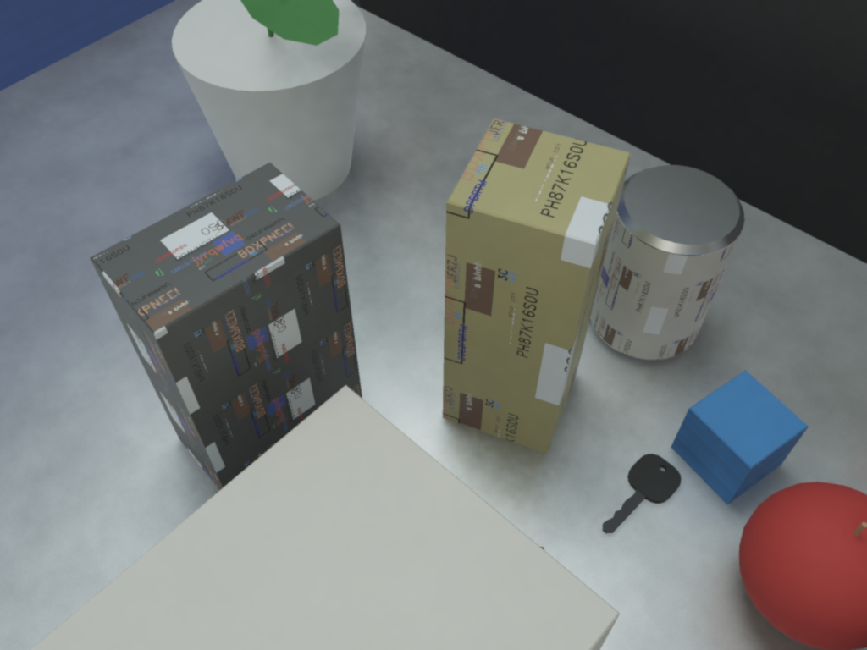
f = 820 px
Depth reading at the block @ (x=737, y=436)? around 0.452 m
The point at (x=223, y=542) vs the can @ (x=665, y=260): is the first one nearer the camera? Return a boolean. true
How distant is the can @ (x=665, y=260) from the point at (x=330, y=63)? around 0.254 m
